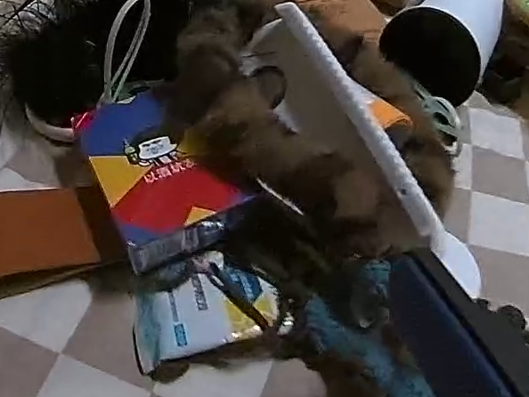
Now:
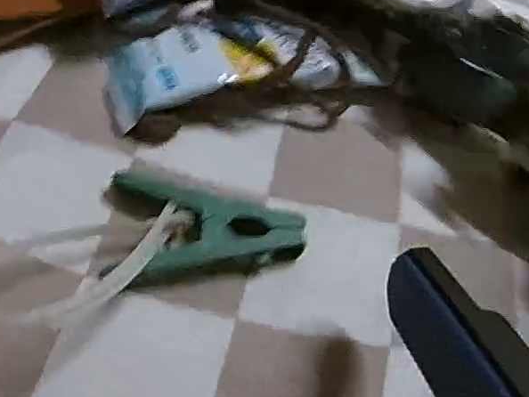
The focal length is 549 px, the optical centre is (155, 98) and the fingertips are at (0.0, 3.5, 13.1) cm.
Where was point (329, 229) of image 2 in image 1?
out of view
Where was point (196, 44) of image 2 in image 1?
[205, 303]
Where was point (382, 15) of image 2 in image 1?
[351, 284]
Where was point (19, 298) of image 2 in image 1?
out of view
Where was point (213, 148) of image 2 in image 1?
[212, 385]
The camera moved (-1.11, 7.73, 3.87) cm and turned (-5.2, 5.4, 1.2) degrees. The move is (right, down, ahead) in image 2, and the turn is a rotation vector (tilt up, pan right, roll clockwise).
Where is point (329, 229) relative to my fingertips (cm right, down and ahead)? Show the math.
Match in image 1: out of view, so can't triangulate
Depth ≈ 14.2 cm
Right of the camera ≈ 4.8 cm
Down from the camera ≈ 3.6 cm
Offset = (right, down, depth) - fingertips = (4.8, 3.6, 14.2) - (0.0, 3.5, 13.1) = (4.8, 0.1, 1.1) cm
Would closing now pinch that exact spot? maybe
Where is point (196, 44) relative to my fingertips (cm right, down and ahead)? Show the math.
Match in image 1: (205, 303)
Lens distortion: noticeable, but triangulation still works here
With the camera's turn undone = (205, 303) rotated by (5.2, -5.4, -1.2) degrees = (156, 247)
Disparity in y = 247 - 44 = 203 px
Pixels from centre = 247 - 98 = 149 px
Depth = (focal length · move down - pixels from centre · move ahead) / disparity = (549 · 7.73 - 149 · 3.87) / 203 = (4243.77 - 576.63) / 203 = 3667.14 / 203 = 18.1 cm
Right of the camera = (x - centre x) · depth / focal length = (196 - 155) · 18.1 / 549 = 1.4 cm
Down from the camera = (y - centre y) · depth / focal length = (44 - 98) · 18.1 / 549 = -1.8 cm
Offset = (right, down, depth) - fingertips = (1.4, -1.8, 18.1) - (0.0, 3.5, 13.1) = (1.4, -5.3, 5.0) cm
Would closing now pinch that exact spot? no
